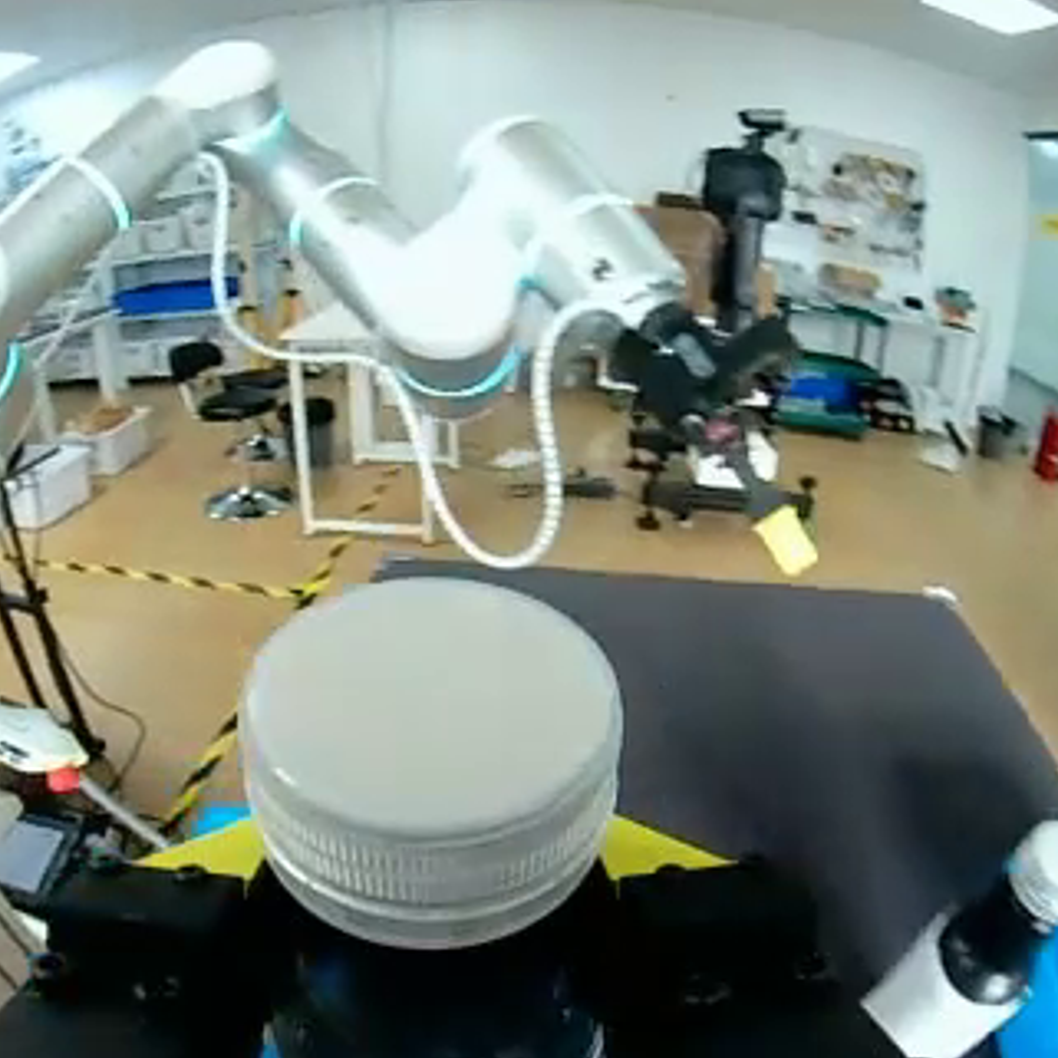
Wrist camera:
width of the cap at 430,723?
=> roughly 0.04m
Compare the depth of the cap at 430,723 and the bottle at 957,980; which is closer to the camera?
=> the cap
